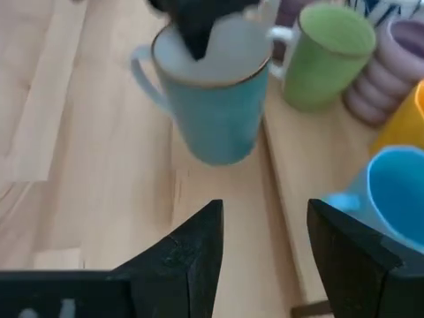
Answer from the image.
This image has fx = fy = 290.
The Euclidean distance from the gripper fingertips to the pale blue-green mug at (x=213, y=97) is 0.14 meters.
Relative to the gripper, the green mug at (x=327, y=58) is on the right.
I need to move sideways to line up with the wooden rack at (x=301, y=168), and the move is 0.06 meters right.
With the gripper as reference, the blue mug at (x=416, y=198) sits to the right.
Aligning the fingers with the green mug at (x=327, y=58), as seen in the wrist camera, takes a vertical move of 0.05 meters up.
